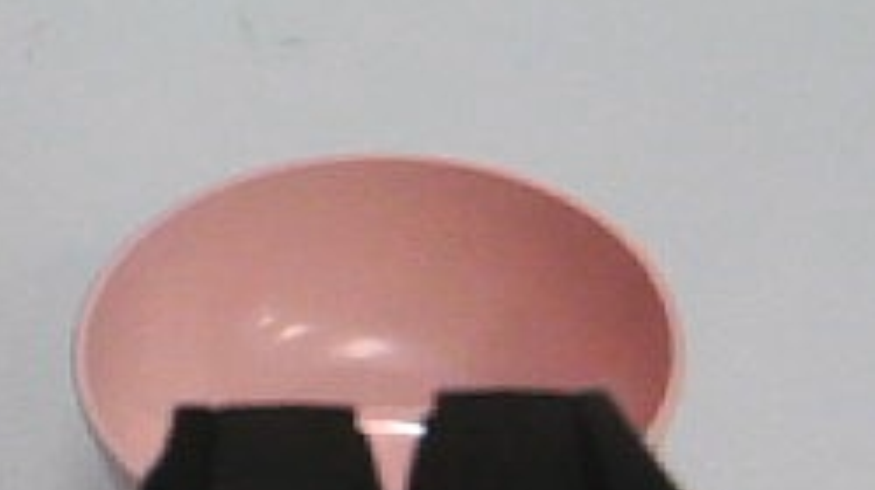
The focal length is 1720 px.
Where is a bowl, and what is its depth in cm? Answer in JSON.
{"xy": [337, 281], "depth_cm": 43.8}
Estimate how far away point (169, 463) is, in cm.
10.4
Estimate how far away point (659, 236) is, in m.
0.507
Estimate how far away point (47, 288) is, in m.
0.486
